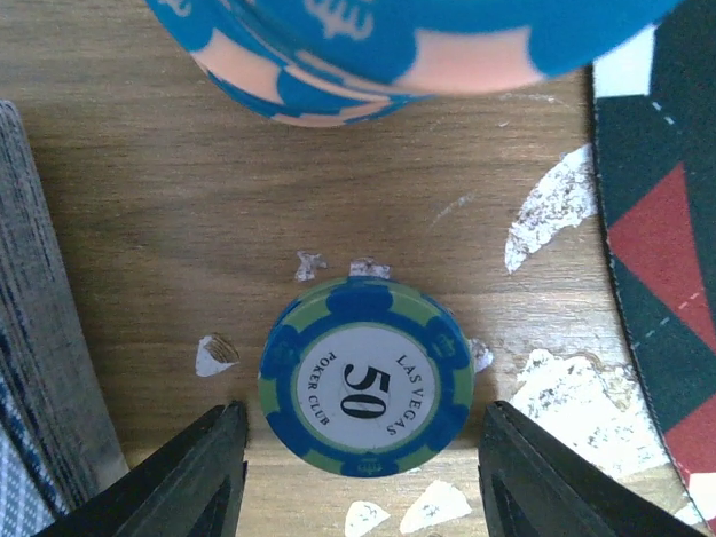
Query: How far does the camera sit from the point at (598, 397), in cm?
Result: Estimated at 9.4 centimetres.
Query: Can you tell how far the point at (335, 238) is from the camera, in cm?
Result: I'd say 8.5 centimetres.
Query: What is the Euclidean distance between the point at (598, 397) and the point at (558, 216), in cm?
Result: Looks like 4.1 centimetres.
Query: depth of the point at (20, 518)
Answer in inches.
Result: Maybe 2.8 inches.
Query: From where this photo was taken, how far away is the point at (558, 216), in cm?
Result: That's 8.3 centimetres.
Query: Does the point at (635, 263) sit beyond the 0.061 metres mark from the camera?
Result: yes
